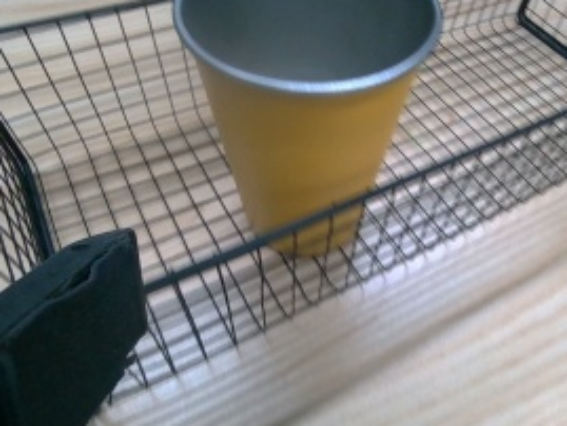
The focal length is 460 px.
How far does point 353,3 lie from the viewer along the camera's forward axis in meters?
0.180

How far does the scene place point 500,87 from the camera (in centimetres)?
29.9

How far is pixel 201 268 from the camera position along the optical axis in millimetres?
128

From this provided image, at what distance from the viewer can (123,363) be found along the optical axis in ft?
0.261

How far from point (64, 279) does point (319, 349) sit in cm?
14.4

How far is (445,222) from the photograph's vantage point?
0.769 ft

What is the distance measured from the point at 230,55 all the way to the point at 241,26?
0.012 m

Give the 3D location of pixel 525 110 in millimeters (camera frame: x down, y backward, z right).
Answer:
(-67, -285, 158)

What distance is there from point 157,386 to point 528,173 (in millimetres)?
224

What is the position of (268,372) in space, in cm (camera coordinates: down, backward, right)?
(6.6, -19.0, -0.6)

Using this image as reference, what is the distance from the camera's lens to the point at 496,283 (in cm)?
21.4

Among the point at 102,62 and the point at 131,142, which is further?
the point at 102,62

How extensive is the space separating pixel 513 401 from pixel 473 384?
0.057 ft

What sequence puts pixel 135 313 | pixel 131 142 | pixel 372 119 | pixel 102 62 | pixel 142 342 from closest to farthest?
1. pixel 135 313
2. pixel 372 119
3. pixel 142 342
4. pixel 131 142
5. pixel 102 62

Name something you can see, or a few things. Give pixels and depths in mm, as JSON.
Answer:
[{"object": "cup", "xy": [306, 123], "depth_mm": 136}]

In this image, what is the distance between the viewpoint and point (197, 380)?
7.41 inches

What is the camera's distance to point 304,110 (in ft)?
0.429

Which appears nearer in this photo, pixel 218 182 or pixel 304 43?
pixel 304 43
